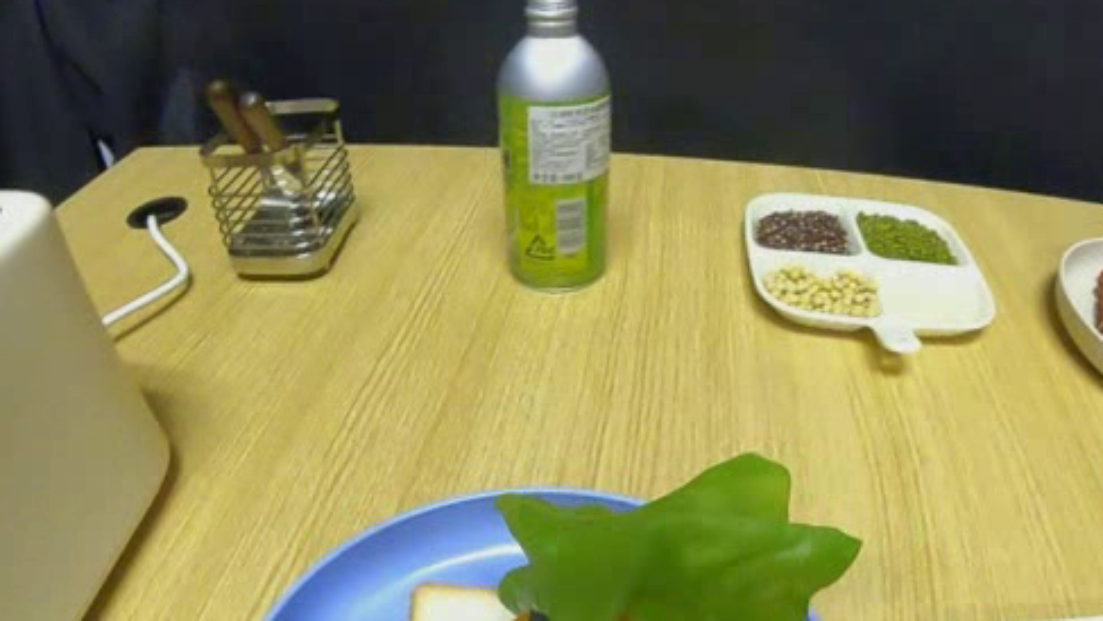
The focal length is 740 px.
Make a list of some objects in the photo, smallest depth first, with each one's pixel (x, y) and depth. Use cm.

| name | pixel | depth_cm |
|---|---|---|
| white divided tray | [918, 302] | 42.6 |
| metal wire basket | [288, 209] | 44.7 |

